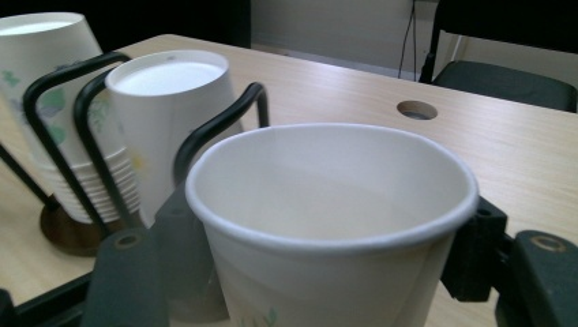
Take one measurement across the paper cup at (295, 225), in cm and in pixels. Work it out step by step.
Physical span ≈ 5.3 cm
Opposite edges: (203, 225), (461, 225)
Span in the image = 461 - 203 = 258 px
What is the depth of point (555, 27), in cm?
65.9
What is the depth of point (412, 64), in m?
1.404
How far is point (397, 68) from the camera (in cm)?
145.2
